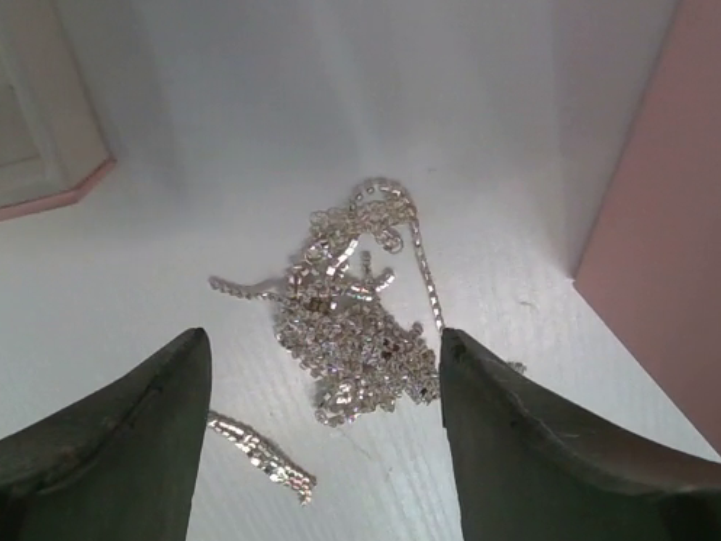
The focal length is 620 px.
1. How far is the spot at x=633, y=105 from where the picture was taken (inches)? Leave out the unit.
6.4
2. How far would I have to move to get from the spot at x=701, y=83 to the spot at x=148, y=67 in a straight line (inches)? Leave out the unit.
5.0
3. Which is at less depth: the spot at x=701, y=83 or the spot at x=347, y=244?
spot at x=701, y=83
4. Estimate the distance from the camera to the spot at x=406, y=493. (in inches) Leave out the unit.
8.4
5. Tell me the distance from the camera to the spot at x=536, y=135. (in inches) Leave out the unit.
6.5
